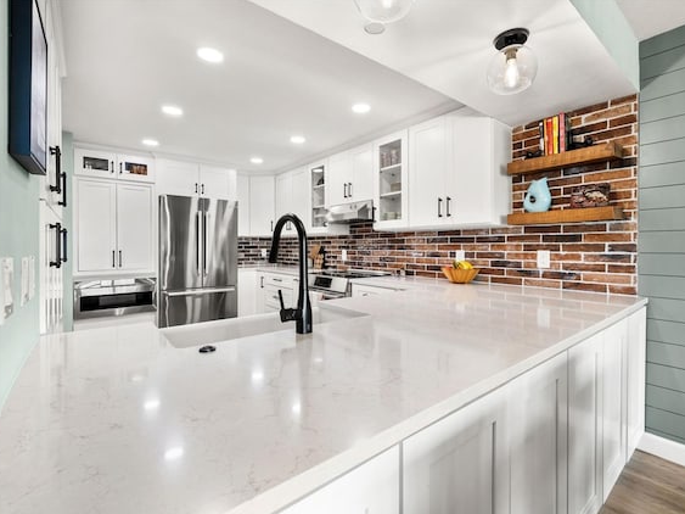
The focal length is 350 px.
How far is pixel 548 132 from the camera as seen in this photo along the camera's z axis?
2296 mm

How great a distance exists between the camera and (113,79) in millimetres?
2387

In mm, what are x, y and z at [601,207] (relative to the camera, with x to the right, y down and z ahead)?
(1528, -289, 2025)

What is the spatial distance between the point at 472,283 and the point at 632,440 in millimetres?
1325

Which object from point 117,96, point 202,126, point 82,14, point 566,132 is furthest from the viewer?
point 202,126

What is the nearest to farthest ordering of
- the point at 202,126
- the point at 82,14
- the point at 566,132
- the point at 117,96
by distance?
the point at 82,14, the point at 566,132, the point at 117,96, the point at 202,126

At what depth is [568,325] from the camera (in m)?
1.30

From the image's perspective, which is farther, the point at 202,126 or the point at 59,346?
the point at 202,126

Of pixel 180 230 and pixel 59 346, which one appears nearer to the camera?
pixel 59 346

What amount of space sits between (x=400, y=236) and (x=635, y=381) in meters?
2.18

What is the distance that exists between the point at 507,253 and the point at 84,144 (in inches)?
168

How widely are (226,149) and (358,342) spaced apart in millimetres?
3545

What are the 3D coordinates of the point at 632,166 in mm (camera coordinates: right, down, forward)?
(1726, -539, 2043)

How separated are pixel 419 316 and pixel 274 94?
200 centimetres

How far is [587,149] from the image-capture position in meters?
2.05

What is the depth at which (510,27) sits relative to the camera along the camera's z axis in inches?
56.6

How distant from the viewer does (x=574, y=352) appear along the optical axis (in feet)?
4.16

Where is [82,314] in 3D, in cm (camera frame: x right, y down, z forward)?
(-252, 56, 347)

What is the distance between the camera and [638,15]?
70.6 inches

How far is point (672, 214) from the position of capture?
1.91 metres

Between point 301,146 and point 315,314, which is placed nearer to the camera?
point 315,314

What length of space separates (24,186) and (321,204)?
3514 mm

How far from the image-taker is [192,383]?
78 centimetres
